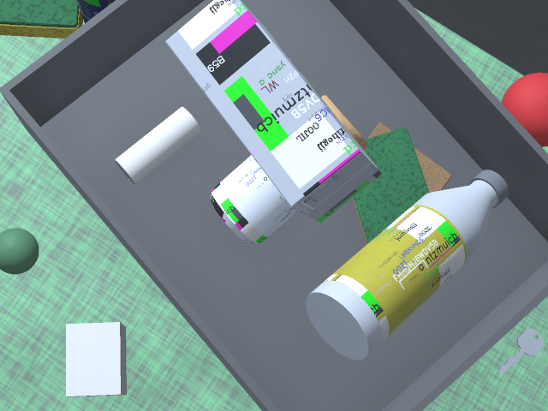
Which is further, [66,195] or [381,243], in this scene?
[66,195]

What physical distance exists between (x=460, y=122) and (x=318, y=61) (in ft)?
0.474

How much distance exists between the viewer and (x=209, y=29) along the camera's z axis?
71.2cm

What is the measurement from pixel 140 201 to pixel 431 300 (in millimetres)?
273

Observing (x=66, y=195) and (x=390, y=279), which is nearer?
(x=390, y=279)

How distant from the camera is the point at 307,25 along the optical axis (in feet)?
2.991

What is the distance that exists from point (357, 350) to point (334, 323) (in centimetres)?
2.6

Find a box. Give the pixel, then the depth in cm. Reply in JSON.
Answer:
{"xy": [272, 109], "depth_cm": 69.2}

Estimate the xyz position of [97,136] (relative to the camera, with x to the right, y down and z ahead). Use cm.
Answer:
(-15.9, -6.2, 87.9)

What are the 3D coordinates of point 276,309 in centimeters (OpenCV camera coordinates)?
(0.3, 9.2, 85.8)

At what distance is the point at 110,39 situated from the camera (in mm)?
826

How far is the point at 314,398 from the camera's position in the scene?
0.845 m

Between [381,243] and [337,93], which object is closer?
[381,243]

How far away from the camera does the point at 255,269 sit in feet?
2.834

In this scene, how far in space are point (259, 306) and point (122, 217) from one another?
0.474 ft

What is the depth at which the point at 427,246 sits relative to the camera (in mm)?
734

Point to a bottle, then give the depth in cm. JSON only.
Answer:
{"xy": [403, 266], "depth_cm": 72.1}

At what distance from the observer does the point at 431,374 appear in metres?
0.813

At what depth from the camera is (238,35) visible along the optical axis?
706 mm
